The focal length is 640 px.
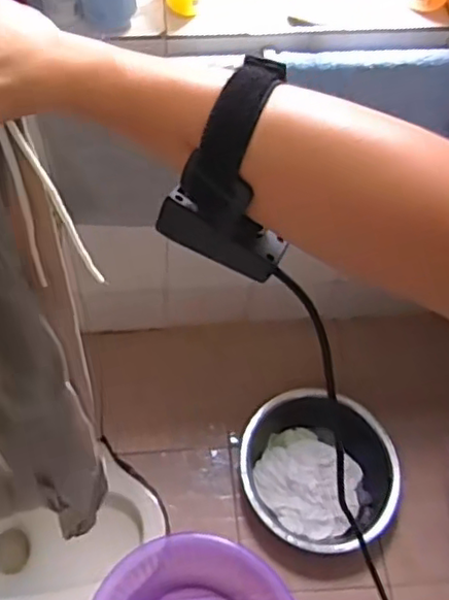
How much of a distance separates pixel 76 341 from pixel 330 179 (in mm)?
420

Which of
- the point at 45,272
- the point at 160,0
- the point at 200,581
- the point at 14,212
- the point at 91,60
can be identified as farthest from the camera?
the point at 200,581

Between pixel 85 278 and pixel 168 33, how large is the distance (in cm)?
100.4

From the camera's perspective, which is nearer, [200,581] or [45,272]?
[45,272]

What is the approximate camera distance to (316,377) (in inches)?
58.17

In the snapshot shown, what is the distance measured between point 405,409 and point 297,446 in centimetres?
25.2

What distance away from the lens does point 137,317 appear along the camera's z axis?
5.848ft

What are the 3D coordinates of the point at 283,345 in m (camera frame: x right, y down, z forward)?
(0.131, 0.099, 1.491)

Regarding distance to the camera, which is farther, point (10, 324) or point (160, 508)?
point (160, 508)

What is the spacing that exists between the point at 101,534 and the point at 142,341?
17.64 inches

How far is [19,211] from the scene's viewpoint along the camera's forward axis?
422 mm

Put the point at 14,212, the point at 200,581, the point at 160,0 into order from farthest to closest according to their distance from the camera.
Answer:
the point at 200,581
the point at 160,0
the point at 14,212

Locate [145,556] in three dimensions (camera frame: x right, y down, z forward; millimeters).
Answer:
(-165, 517, 1368)

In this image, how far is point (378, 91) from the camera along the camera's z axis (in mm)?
894

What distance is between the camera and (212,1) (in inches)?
33.12

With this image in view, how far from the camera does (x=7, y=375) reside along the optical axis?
540 millimetres

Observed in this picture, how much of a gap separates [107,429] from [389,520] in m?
0.658

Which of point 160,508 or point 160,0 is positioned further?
point 160,508

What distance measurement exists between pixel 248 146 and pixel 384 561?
4.571 ft

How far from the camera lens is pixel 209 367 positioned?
5.104ft

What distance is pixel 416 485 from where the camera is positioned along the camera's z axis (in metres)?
1.494

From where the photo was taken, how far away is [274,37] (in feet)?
2.774

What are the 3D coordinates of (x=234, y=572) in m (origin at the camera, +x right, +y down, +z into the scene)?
(0.015, 0.543, 1.372)
